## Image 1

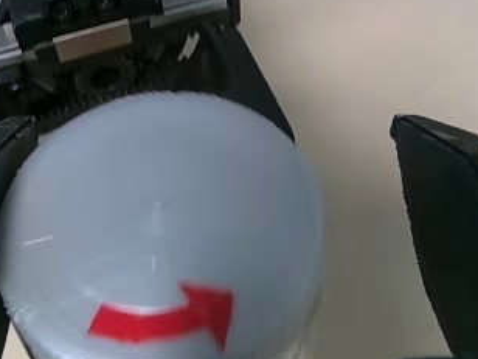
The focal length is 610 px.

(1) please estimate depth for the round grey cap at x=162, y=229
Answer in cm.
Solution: It's about 9.1 centimetres away.
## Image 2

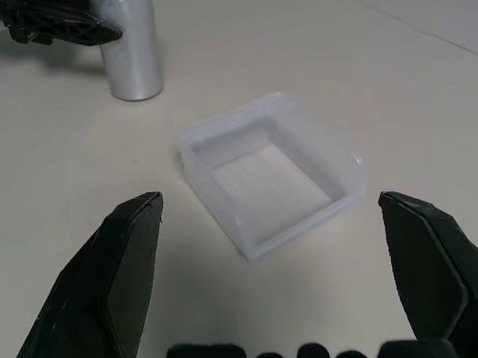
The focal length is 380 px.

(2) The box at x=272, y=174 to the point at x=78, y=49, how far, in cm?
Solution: Roughly 28.5 centimetres.
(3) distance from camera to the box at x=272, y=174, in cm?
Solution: Roughly 28.7 centimetres from the viewpoint.
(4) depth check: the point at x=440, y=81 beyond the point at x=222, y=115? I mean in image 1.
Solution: yes
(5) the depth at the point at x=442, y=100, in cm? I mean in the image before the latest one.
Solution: Somewhere near 31.3 centimetres.
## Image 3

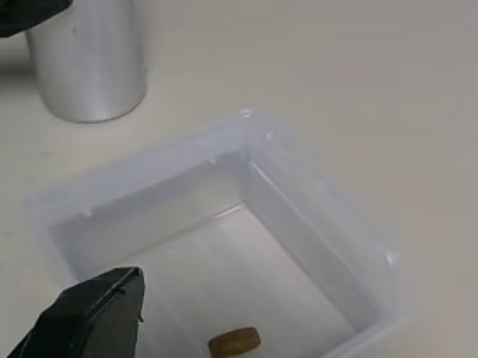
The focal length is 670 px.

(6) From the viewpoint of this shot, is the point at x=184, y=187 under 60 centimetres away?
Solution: yes
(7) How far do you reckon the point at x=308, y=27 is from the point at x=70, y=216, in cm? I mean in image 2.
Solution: It's about 34.7 centimetres.
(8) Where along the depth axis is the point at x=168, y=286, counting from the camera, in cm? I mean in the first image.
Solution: I'd estimate 8.7 centimetres.
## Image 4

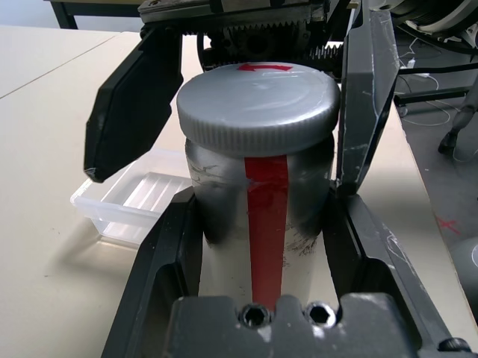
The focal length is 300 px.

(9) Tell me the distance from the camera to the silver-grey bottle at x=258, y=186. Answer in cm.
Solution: About 8.6 centimetres.
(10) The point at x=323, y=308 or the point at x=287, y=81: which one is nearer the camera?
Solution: The nearer one is the point at x=323, y=308.
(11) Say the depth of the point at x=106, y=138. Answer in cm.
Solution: Maybe 11.5 centimetres.
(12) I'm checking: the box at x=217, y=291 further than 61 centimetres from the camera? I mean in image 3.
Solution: no
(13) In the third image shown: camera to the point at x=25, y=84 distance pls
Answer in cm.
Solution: Somewhere near 36.1 centimetres.
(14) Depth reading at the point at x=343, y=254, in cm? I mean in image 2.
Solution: The depth is 23.8 centimetres.
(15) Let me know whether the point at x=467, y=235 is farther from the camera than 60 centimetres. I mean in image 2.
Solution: no
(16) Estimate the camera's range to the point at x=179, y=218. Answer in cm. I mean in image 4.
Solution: Looks like 9.7 centimetres.
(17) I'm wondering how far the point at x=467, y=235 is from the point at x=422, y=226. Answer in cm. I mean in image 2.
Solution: 18.3 centimetres or so.
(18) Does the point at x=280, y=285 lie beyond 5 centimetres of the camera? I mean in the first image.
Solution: yes
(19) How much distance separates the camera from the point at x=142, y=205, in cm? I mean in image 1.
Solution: Close to 9.3 centimetres.
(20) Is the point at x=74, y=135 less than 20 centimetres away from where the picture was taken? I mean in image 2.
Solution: no
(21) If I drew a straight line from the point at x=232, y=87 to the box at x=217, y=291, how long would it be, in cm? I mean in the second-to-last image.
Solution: Around 13.3 centimetres, point to point.
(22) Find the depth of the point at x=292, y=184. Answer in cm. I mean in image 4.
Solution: That's 8.8 centimetres.
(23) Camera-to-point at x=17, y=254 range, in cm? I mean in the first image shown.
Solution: About 9.0 centimetres from the camera.
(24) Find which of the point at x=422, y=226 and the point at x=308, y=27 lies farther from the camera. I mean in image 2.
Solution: That's the point at x=308, y=27.
